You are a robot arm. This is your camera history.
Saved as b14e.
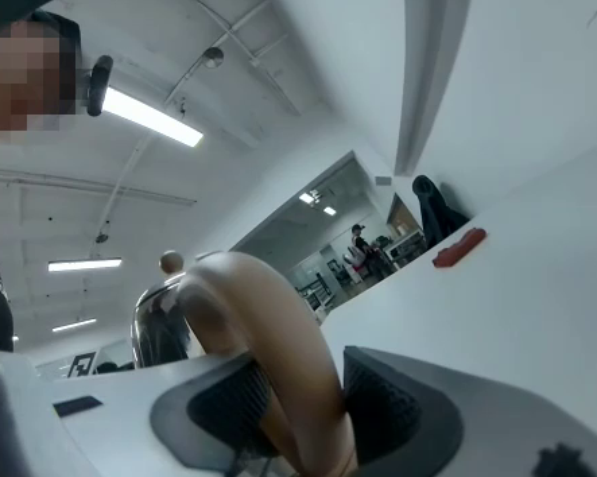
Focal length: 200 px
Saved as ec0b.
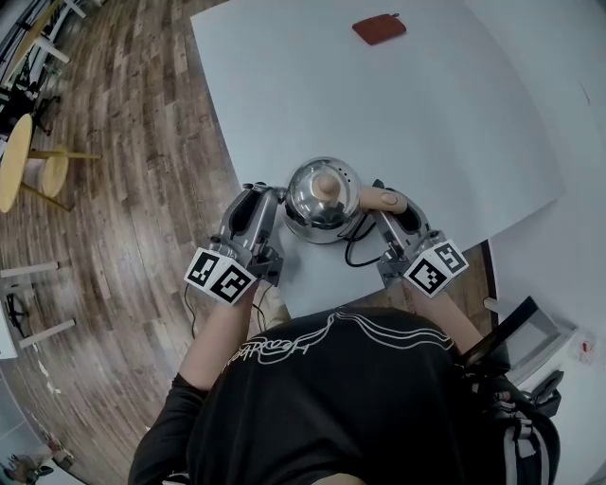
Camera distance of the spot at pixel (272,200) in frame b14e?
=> 2.8 metres
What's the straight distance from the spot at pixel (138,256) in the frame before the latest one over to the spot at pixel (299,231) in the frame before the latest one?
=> 3.7 metres
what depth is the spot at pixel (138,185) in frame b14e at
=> 2.4 metres
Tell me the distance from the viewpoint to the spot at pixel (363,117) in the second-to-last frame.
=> 1.7 metres
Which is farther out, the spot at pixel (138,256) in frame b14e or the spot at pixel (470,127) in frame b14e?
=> the spot at pixel (138,256) in frame b14e
